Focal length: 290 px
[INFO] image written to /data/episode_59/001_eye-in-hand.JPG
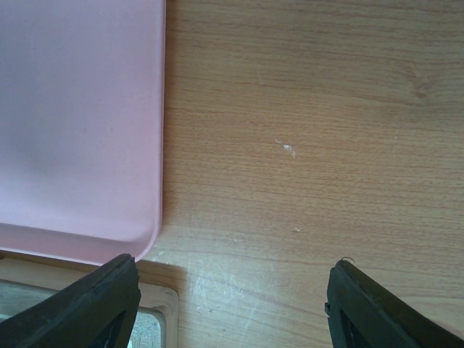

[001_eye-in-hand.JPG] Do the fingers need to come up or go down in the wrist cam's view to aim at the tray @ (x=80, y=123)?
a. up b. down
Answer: a
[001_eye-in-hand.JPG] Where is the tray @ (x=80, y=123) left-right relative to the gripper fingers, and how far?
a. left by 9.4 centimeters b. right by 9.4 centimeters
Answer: a
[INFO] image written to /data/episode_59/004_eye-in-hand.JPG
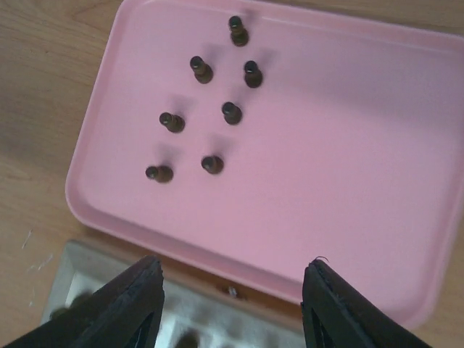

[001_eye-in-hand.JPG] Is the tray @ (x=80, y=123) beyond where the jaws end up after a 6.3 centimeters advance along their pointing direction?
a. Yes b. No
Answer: a
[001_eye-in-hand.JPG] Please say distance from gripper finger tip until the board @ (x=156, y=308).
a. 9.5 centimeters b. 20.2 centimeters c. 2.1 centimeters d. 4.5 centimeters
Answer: a
